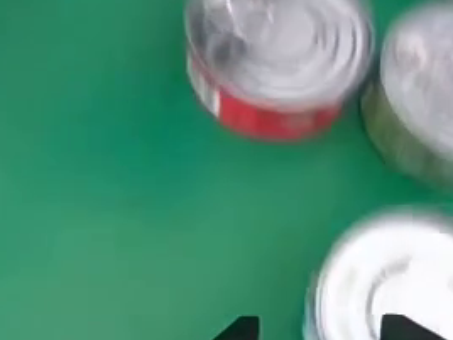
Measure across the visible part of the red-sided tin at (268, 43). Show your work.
Actual size ~ 8.3 cm
Edge pixels: (186, 43), (372, 43)
Size in pixels = 372 - 186 = 186 px
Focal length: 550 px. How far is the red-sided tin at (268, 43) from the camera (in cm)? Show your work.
Depth = focal length * actual size / size in pixels = 550 * 8.3 / 186 = 24.5 cm
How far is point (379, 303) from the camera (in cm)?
20.8
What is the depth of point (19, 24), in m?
0.255
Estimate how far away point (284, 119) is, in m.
0.239
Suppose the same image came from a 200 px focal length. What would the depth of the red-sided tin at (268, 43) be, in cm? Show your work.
Depth = focal length * actual size / size in pixels = 200 * 8.3 / 186 = 8.9 cm
